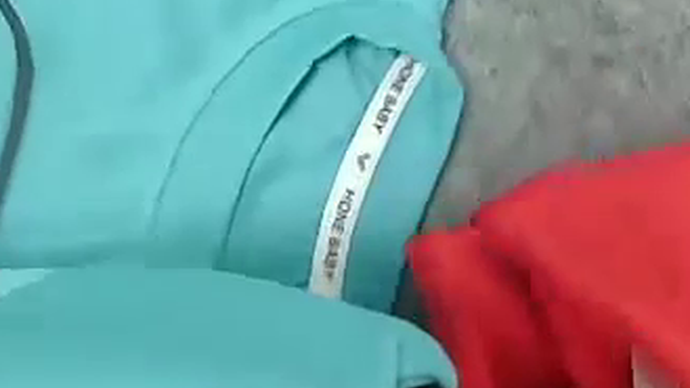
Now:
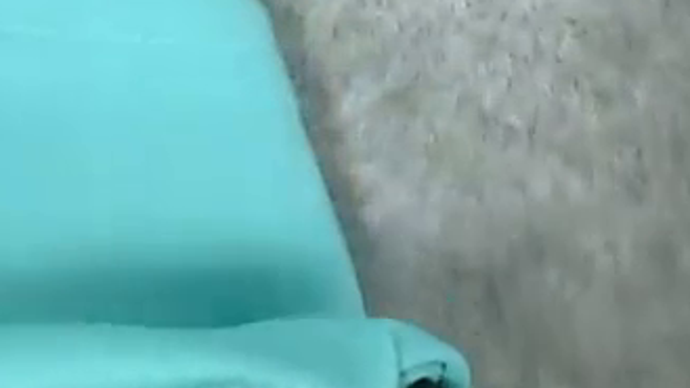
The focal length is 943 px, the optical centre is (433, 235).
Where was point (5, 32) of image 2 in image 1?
out of view
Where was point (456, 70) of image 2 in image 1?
out of view
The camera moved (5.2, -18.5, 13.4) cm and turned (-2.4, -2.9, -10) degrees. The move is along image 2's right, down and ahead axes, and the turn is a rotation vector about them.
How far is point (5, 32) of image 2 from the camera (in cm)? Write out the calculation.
Match in image 1: out of view, so can't triangulate
Depth by eye ≈ 14.9 cm
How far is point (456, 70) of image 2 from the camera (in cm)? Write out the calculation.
Match in image 1: out of view, so can't triangulate
Depth by eye ≈ 18.3 cm
